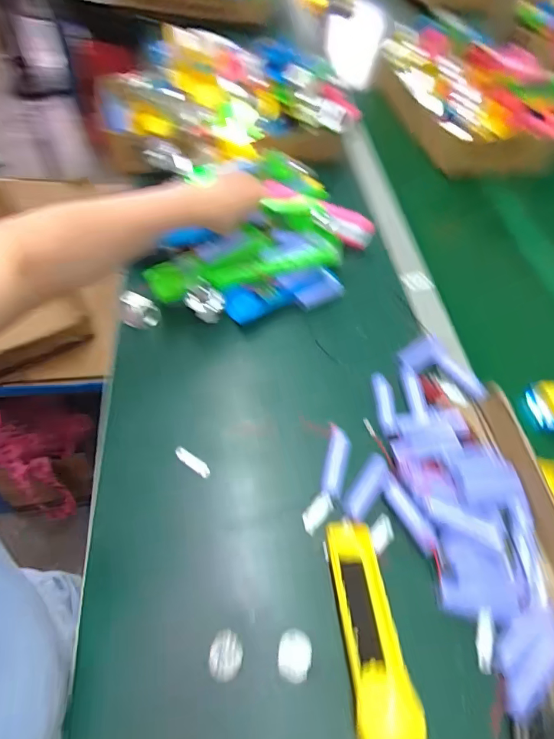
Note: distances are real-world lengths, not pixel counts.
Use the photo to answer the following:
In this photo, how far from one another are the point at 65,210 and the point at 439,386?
42.8cm

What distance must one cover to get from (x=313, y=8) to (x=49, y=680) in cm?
181.0

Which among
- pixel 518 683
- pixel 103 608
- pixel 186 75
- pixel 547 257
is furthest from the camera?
pixel 547 257

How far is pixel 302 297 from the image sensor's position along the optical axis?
0.59 m

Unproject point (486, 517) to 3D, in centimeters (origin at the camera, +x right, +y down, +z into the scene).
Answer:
(19.4, 13.8, 41.2)

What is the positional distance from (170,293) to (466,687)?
0.50 meters

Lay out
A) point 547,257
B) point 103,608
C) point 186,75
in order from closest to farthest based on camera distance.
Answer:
1. point 103,608
2. point 186,75
3. point 547,257

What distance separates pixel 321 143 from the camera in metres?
0.81

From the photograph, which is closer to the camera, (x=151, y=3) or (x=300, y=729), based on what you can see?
(x=300, y=729)

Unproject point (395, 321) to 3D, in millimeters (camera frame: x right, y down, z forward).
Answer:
(153, -63, 578)

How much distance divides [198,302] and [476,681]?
0.47 metres

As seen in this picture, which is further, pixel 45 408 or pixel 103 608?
pixel 45 408

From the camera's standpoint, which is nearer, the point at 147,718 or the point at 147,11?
the point at 147,718

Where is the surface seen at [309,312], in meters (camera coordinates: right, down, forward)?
(0.042, -0.075, 0.590)

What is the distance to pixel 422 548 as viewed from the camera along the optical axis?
40.7 cm

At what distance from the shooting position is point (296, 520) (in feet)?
1.40

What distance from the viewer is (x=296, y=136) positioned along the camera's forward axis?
782mm

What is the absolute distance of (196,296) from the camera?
556 millimetres

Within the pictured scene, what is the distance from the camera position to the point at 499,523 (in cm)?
41.2

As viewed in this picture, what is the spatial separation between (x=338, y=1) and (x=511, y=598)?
1750 mm

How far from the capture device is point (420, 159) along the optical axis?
864 mm

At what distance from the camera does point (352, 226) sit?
2.131 feet

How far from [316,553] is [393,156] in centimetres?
75.9
